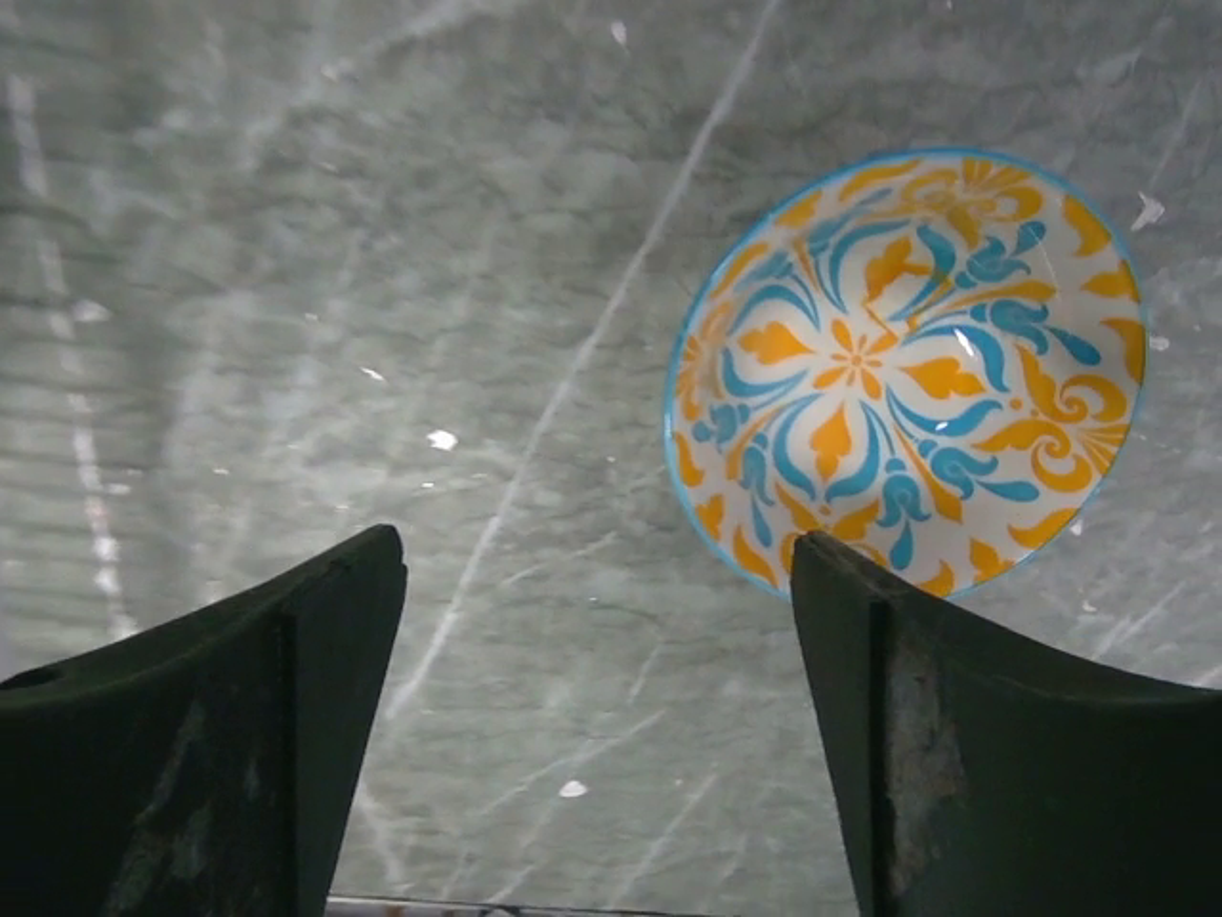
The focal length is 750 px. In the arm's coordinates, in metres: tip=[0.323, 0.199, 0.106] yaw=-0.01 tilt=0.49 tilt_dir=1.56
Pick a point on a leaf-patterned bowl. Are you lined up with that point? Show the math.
Leaf-patterned bowl: at (905, 373)
Spot straight below the gripper: (615, 387)
Error right in the image ≈ 0.086 m
Error up in the image ≈ 0.010 m
Image right, in the arm's axes = (cos(yaw), sin(yaw)) = (cos(-0.01), sin(-0.01)) = (1.000, -0.010)
Image up, in the arm's axes = (-sin(yaw), cos(yaw)) = (0.010, 1.000)
Move = error right · image right + error up · image up = 0.086 · (1.000, -0.010) + 0.010 · (0.010, 1.000) = (0.086, 0.009) m
Target = tip + move = (0.323, 0.199) + (0.086, 0.009) = (0.409, 0.208) m
Distance to move = √(0.086² + 0.009²) = 0.086 m
Lined up (within 0.02 m)? 0.086 ≥ 0.02, so no
